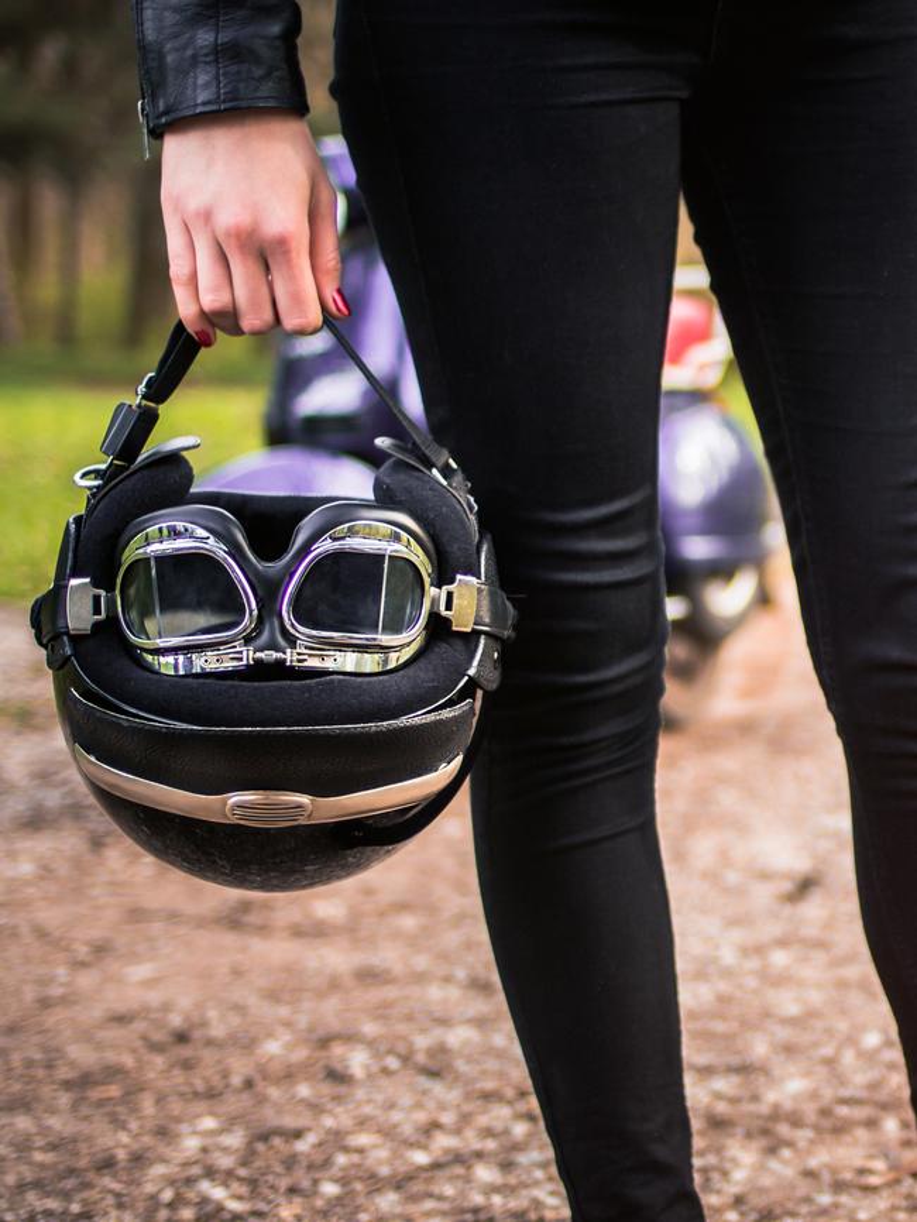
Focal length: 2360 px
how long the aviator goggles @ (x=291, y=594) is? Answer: 22 centimeters
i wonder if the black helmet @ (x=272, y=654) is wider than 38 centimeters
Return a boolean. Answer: false
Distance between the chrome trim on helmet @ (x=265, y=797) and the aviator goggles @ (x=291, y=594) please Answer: 11 centimeters
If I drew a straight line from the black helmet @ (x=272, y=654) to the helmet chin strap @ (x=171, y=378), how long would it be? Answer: 19 centimeters
